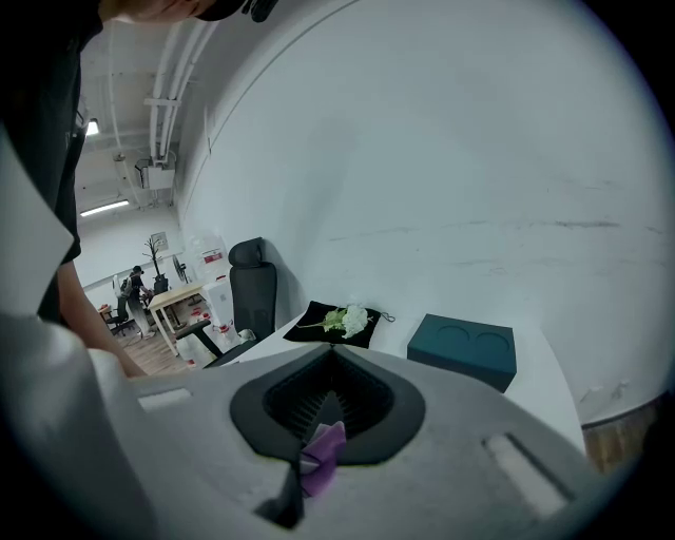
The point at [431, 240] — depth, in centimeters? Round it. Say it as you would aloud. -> Forty-two centimetres.
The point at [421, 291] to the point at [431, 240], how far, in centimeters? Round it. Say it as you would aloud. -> Seventeen centimetres.
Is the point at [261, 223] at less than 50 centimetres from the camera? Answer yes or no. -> No.
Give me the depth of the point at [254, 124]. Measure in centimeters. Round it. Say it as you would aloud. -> Seventy-one centimetres.
